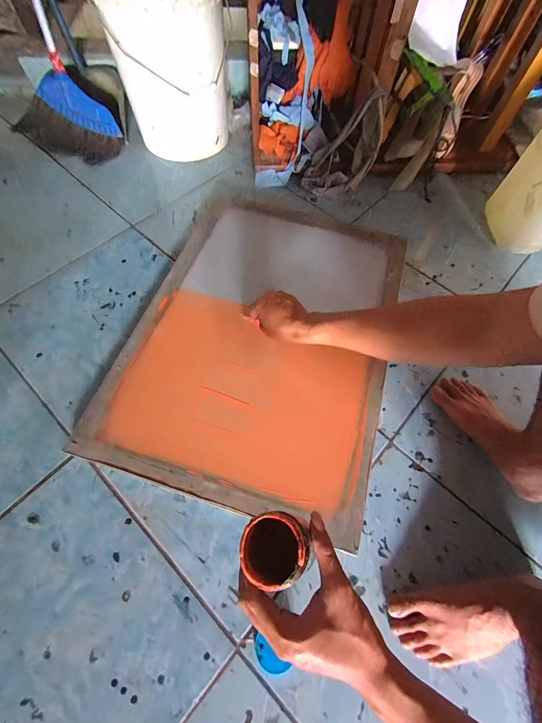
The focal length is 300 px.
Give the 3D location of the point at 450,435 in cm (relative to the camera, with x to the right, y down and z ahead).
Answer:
(34.3, 14.1, 56.6)

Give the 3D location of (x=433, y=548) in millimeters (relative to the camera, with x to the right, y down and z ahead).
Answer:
(266, 307, 486)

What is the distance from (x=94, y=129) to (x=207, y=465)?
3.309 ft

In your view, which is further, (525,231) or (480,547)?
(525,231)

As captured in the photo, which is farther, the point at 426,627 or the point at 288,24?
the point at 288,24

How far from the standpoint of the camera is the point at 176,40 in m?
0.645

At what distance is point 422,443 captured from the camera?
0.561 metres

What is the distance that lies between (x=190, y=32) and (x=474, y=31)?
810mm

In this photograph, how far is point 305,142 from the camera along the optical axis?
2.768ft

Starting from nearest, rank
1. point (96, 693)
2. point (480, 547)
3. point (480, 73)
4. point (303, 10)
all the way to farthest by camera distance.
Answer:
point (96, 693) → point (480, 547) → point (303, 10) → point (480, 73)

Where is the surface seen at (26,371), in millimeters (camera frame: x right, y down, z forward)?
(-488, 20, 592)

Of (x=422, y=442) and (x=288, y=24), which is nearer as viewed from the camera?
(x=422, y=442)

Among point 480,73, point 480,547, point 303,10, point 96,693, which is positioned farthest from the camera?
point 480,73

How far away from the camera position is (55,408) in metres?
0.560

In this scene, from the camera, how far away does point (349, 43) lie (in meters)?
0.726

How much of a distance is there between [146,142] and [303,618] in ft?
3.755

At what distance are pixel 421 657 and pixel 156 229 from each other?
98.7cm

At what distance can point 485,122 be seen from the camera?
0.807m

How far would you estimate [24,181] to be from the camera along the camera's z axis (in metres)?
0.822

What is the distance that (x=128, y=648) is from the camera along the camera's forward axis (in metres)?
0.421

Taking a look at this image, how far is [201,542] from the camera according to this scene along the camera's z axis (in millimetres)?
482

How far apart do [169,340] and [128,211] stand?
439mm

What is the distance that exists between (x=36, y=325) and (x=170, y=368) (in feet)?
1.065
